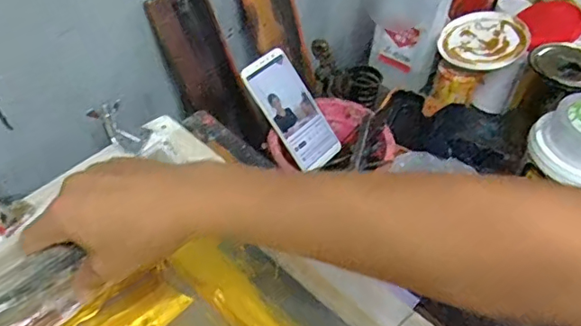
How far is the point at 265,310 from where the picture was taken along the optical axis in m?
0.462

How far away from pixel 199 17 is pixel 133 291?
14.16 inches

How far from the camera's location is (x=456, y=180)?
0.287 meters

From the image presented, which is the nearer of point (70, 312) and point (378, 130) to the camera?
point (70, 312)

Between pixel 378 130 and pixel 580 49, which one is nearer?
pixel 378 130

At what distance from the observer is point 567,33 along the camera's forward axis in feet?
2.680

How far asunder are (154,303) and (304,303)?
135mm

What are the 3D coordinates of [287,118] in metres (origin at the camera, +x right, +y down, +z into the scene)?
(-0.004, -0.056, 0.663)

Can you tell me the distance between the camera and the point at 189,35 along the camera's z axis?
0.655 meters

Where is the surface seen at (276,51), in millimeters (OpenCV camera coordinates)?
(-19, -143, 675)

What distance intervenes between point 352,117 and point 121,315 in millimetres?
398

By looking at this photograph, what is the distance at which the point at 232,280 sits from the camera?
47.7 cm

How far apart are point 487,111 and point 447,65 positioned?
0.125m

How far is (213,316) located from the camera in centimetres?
45.6

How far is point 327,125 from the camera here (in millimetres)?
693

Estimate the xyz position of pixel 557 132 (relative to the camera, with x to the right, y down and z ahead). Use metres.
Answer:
(0.324, -0.037, 0.649)

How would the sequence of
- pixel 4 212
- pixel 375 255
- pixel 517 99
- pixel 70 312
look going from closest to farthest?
1. pixel 375 255
2. pixel 70 312
3. pixel 4 212
4. pixel 517 99

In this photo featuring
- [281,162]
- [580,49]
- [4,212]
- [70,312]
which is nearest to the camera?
[70,312]

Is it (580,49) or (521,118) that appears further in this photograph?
(521,118)

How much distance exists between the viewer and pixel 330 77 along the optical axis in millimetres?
746

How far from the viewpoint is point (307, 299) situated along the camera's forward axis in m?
0.484

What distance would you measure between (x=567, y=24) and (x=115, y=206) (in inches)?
29.90

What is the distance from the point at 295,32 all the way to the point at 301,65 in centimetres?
4.9
